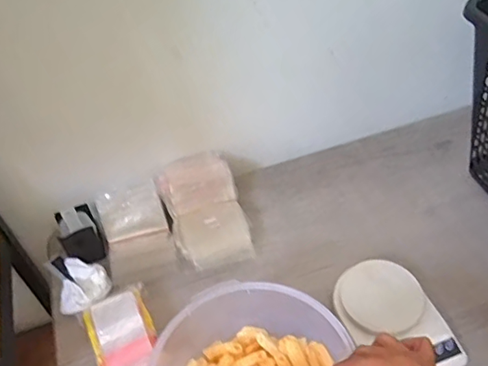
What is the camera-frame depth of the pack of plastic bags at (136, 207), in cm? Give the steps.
Opposite edges: (100, 222), (161, 203)
Physical size across the line of sight ~ 10.6 cm
Size in pixels = sqrt((161 - 100)**2 + (222 - 203)**2) = 64 px
Focal length ~ 490 px
Distance from the camera = focal length * physical size / size in pixels = 490 * 10.6 / 64 = 81.2 cm
